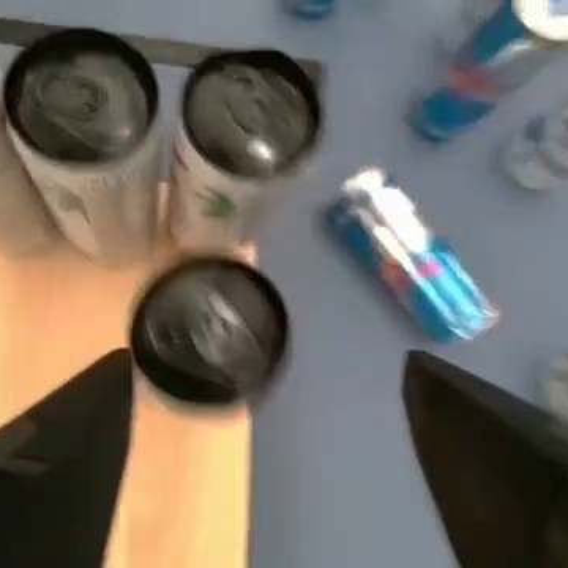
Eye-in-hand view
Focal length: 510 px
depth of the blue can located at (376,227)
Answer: The camera is separated from the blue can located at (376,227) by 35.1 centimeters.
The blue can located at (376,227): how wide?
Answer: The real-world width of the blue can located at (376,227) is close to 5.0 centimeters.
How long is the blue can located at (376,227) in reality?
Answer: Tip to tip, the blue can located at (376,227) measures about 13.4 centimeters.
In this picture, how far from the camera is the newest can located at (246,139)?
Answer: The distance from the camera to the newest can located at (246,139) is 17.7 centimeters.
